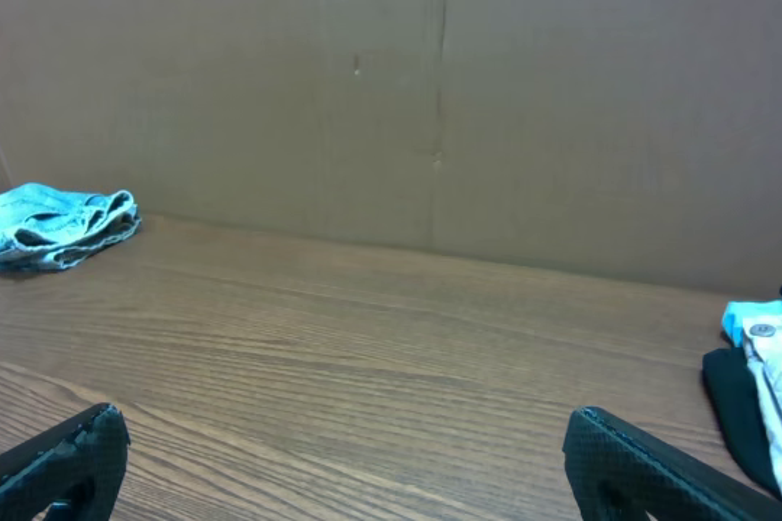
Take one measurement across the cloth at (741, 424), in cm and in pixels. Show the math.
Real size ≈ 2.8 cm
Edges: (722, 432), (760, 418)
Apparent size = √((760 - 722)² + (432 - 418)²) = 40 px
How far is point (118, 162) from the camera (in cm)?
77.1
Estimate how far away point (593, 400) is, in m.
0.380
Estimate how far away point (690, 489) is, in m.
0.062
